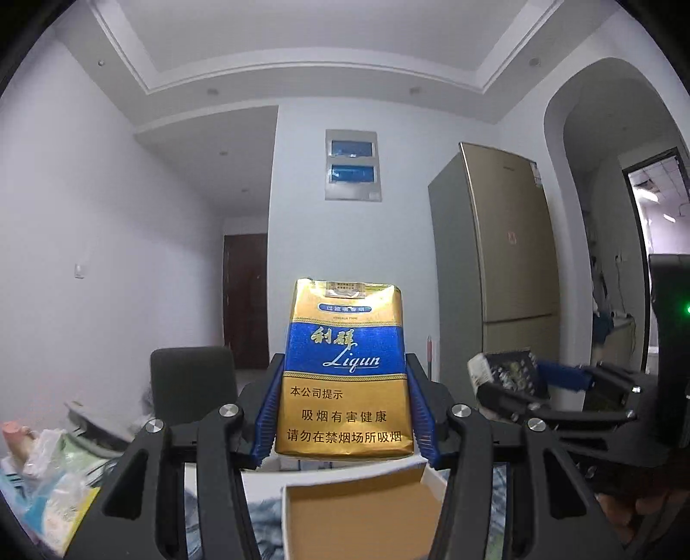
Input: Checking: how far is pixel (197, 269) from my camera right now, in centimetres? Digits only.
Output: 303.5
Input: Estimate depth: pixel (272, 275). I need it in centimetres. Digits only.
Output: 140.5
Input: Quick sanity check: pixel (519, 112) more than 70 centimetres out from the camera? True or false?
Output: true
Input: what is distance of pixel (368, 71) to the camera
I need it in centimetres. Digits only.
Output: 123.4
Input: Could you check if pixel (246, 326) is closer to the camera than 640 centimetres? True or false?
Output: true
